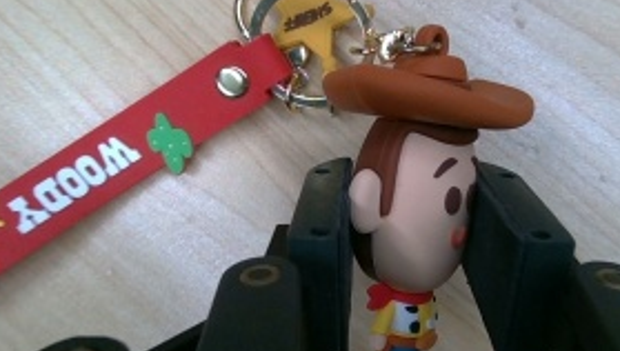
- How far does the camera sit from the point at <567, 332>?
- 6.7 cm
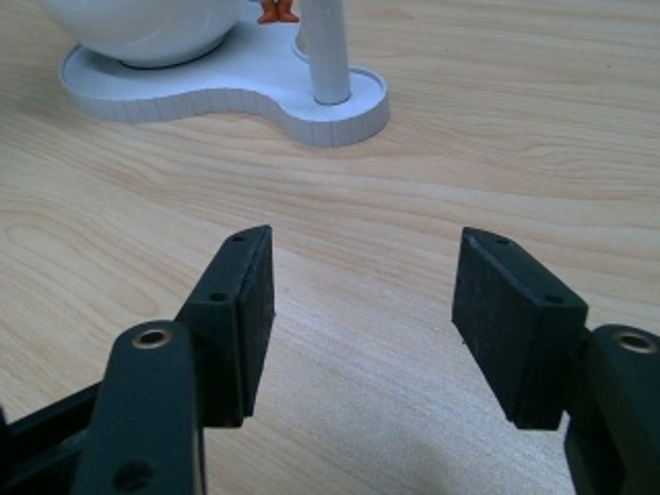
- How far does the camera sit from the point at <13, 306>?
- 17.7 cm
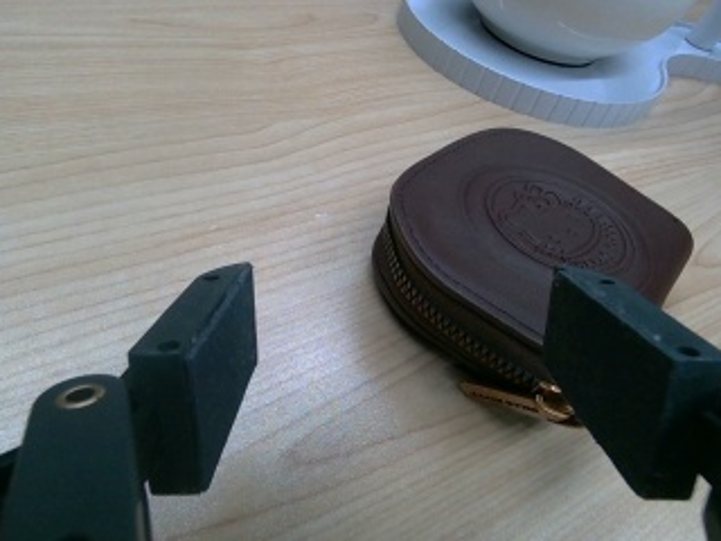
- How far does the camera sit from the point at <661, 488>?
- 7.3 cm
